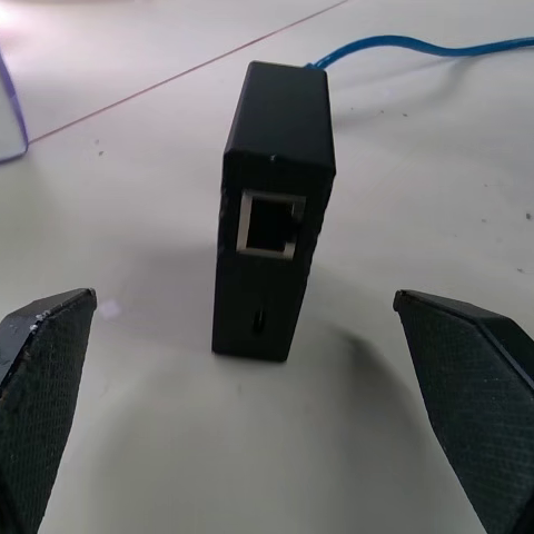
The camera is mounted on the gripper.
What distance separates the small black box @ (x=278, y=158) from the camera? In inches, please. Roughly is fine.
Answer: 3 inches
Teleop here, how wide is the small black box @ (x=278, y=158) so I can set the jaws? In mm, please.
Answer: 20 millimetres
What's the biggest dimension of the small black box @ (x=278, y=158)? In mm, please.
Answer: 73 millimetres
